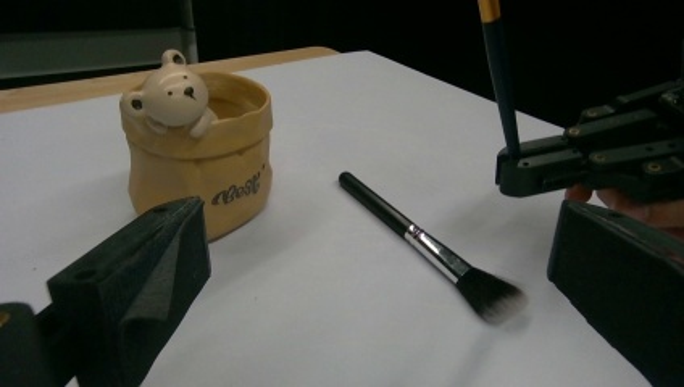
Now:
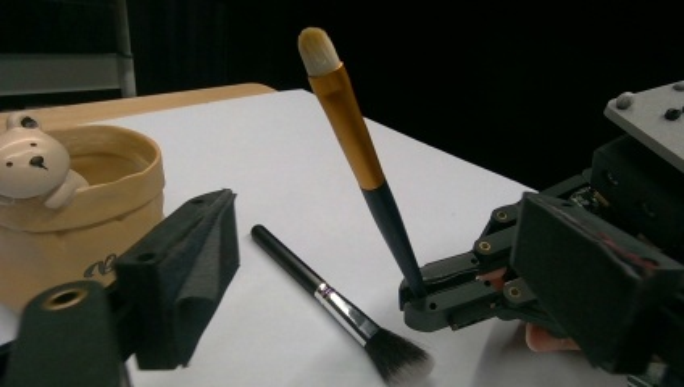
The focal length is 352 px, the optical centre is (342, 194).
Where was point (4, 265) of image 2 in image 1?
[151, 189]
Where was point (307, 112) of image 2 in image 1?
[374, 71]
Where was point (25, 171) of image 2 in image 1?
[180, 100]
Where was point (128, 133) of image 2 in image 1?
[238, 78]
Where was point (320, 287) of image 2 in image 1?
[409, 229]
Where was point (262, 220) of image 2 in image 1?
[347, 168]
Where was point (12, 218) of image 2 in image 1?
[163, 146]
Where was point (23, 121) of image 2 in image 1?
[174, 58]
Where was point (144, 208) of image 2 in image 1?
[257, 146]
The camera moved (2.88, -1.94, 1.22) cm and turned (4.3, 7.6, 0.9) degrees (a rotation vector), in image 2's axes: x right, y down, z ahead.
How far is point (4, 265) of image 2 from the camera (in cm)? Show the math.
Match in image 1: (151, 189)
Lens distortion: small
With the camera's turn undone = (151, 189) rotated by (-4.3, -7.6, -0.9) degrees = (85, 220)
Parallax in x = 85 - 4 = 81 px
Pixels from centre = 85 - 342 = -257 px
Depth = (focal length · move right - pixels from centre · move ahead) / parallax = (352 · 2.88 - (-257) · 1.22) / 81 = (1013.76 - (-313.54)) / 81 = 1327.3 / 81 = 16.4 cm
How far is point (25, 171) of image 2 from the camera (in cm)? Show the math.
Match in image 1: (180, 100)
Lens distortion: small
With the camera's turn undone = (180, 100) rotated by (-4.3, -7.6, -0.9) degrees = (122, 125)
Parallax in x = 122 - 25 = 97 px
Pixels from centre = 122 - 342 = -220 px
Depth = (focal length · move right - pixels from centre · move ahead) / parallax = (352 · 2.88 - (-220) · 1.22) / 97 = (1013.76 - (-268.4)) / 97 = 1282.16 / 97 = 13.2 cm
